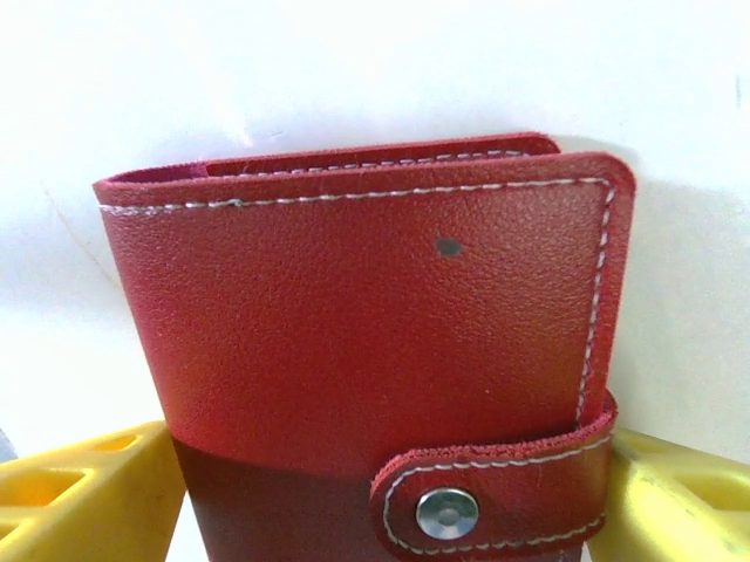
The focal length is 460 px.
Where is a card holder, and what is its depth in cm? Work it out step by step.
Location: (362, 316)
Opposite edges: (143, 347), (612, 347)
Size in pixels = 612 - 143 = 469 px
True size ≈ 6.9 cm
Depth = focal length · true size / size in pixels = 460 · 6.9 / 469 = 6.8 cm
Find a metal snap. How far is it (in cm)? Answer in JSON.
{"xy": [447, 514], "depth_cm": 6.8}
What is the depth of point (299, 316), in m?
0.064
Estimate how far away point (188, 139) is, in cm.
7.9
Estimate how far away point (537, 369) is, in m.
0.065
